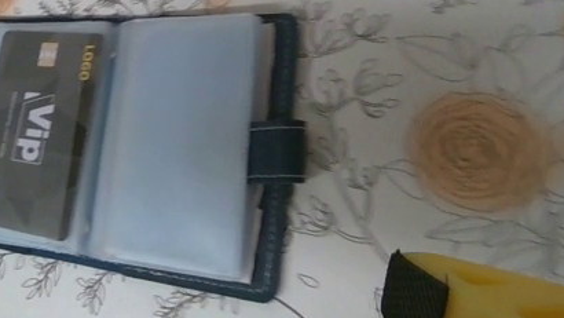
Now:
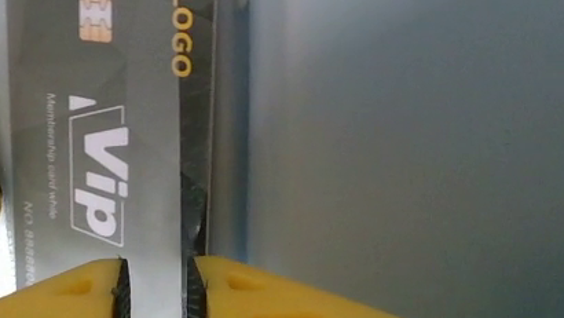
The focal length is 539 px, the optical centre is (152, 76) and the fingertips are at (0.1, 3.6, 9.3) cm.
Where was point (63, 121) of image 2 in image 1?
[19, 105]
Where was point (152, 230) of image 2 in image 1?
[57, 153]
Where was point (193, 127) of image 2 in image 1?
[85, 102]
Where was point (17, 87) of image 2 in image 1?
out of view
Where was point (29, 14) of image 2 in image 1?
[12, 54]
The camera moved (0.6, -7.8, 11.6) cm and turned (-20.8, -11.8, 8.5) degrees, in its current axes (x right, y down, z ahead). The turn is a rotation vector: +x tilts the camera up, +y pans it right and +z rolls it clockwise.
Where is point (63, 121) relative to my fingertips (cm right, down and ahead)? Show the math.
In image 1: (19, 105)
Lens distortion: small
Without the rotation = (19, 105) rotated by (20.8, 11.8, -8.5) degrees = (121, -82)
Shift in y = -82 - 121 = -203 px
Pixels from centre = -82 - 76 = -158 px
Depth = (focal length * move down - pixels from centre * move ahead) / shift = (539 * (-7.8) - (-158) * 11.6) / (-203) = (-4204.2 - (-1832.8)) / (-203) = -2371.4 / (-203) = 11.7 cm
Right of the camera = (x - centre x) * depth / focal length = (63 - 152) * 11.7 / 539 = -1.9 cm
Down from the camera = (y - centre y) * depth / focal length = (121 - 76) * 11.7 / 539 = 1.0 cm
From the fingertips = (right, down, depth) - fingertips = (-1.9, 1.0, 11.7) - (0.1, 3.6, 9.3) = (-2.0, -2.6, 2.4) cm
Between the fingers? no
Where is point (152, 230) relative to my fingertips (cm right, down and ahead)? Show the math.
In image 1: (57, 153)
Lens distortion: small
Without the rotation = (57, 153) rotated by (20.8, 11.8, -8.5) degrees = (167, -40)
Shift in y = -40 - 230 = -270 px
Pixels from centre = -40 - 76 = -116 px
Depth = (focal length * move down - pixels from centre * move ahead) / shift = (539 * (-7.8) - (-116) * 11.6) / (-270) = (-4204.2 - (-1345.6)) / (-270) = -2858.6 / (-270) = 10.6 cm
Right of the camera = (x - centre x) * depth / focal length = (152 - 152) * 10.6 / 539 = 0.0 cm
Down from the camera = (y - centre y) * depth / focal length = (230 - 76) * 10.6 / 539 = 3.0 cm
From the fingertips = (right, down, depth) - fingertips = (0.0, 3.0, 10.6) - (0.1, 3.6, 9.3) = (-0.1, -0.6, 1.3) cm
Between the fingers? maybe
